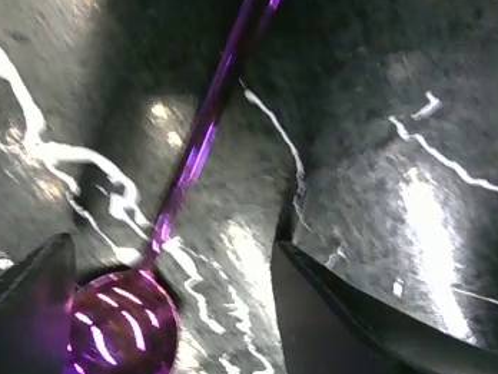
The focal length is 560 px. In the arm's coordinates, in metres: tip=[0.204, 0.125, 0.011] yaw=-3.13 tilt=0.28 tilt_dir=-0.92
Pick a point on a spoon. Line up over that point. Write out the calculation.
Spoon: pixel (122, 348)
Going straight down, the gripper lands at: (171, 242)
Error right in the image ~ -0.013 m
Error up in the image ~ -0.035 m
Image right, in the arm's axes = (cos(yaw), sin(yaw)) = (cos(-3.13), sin(-3.13)) = (-1.000, -0.012)
Image up, in the arm's axes = (-sin(yaw), cos(yaw)) = (0.012, -1.000)
Move = error right * image right + error up * image up = -0.013 * (-1.000, -0.012) + (-0.035) * (0.012, -1.000) = (0.013, 0.035) m
New position = tip + move = (0.204, 0.125) + (0.013, 0.035) = (0.217, 0.160) m
Distance to move = sqrt(0.013**2 + 0.035**2) = 0.037 m
Lined up before the move (within 0.02 m)? 0.037 >= 0.02, so no
